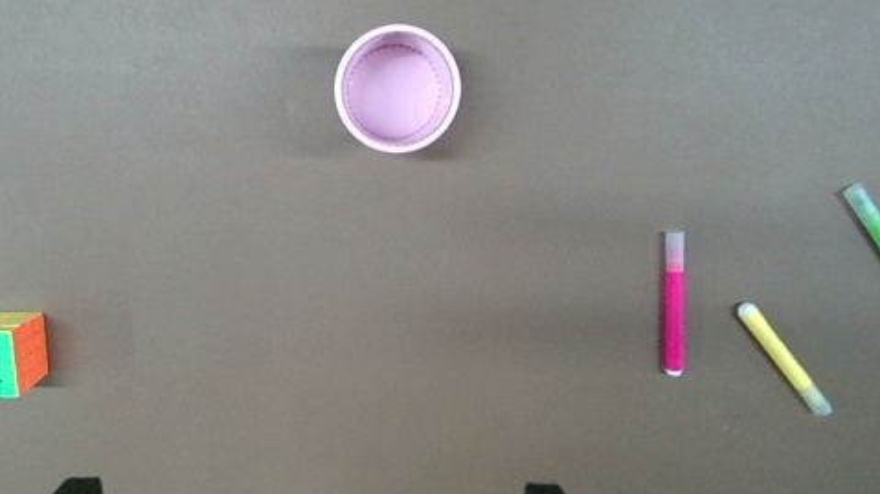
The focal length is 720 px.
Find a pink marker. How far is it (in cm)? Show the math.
Position in the image: (673, 239)
Endpoints: (674, 232), (674, 375)
Size in pixels = 375 - 232 = 143 px
True size ≈ 13.0 cm
Depth = focal length * true size / size in pixels = 720 * 13.0 / 143 = 65.5 cm
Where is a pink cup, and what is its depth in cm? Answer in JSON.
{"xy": [399, 85], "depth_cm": 59.8}
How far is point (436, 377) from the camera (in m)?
0.656
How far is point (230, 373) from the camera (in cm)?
65.9
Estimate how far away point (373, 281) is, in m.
0.638
